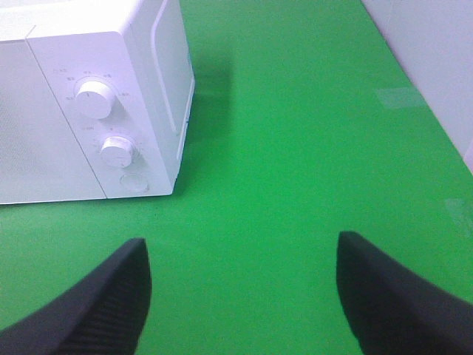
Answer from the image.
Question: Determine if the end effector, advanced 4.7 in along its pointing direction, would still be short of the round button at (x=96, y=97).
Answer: Yep.

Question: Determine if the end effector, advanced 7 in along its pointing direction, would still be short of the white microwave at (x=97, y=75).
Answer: Yep.

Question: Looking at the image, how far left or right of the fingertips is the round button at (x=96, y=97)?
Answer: 5.3 in left.

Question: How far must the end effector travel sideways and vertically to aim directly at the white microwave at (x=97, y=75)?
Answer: 5.1 in left; 0.9 in up.

